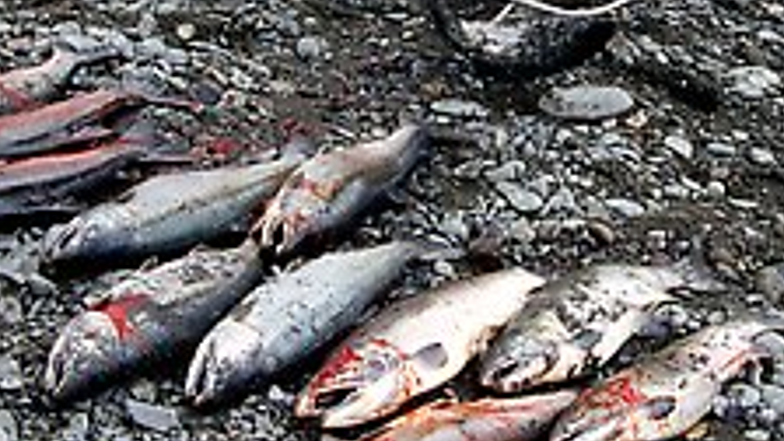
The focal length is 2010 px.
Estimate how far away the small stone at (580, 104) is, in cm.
591.8
